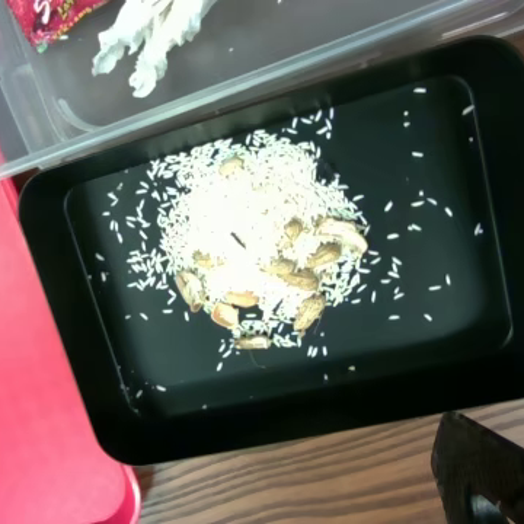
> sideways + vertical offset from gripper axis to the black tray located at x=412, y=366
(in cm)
Move 12.6 cm to the right and 10.8 cm down.
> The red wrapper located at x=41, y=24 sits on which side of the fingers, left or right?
Left for the red wrapper located at x=41, y=24.
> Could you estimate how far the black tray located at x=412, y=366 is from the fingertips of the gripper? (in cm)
Around 23.4 cm, I'd say.
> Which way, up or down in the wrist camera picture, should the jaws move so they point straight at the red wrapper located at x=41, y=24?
Up, toward the red wrapper located at x=41, y=24.
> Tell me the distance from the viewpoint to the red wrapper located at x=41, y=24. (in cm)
Estimated at 26.3 cm.
